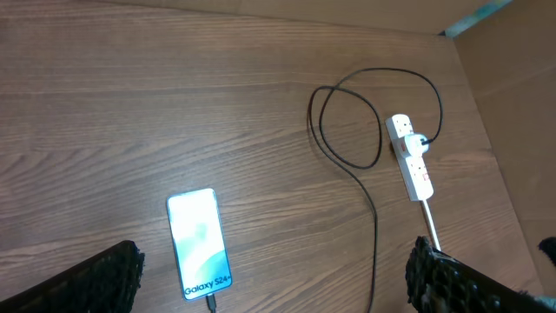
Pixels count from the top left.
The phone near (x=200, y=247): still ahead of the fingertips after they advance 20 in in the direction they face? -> no
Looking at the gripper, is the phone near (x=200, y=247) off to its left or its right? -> left
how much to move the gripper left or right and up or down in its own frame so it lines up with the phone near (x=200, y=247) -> 4.8 in to the left; 9.8 in down
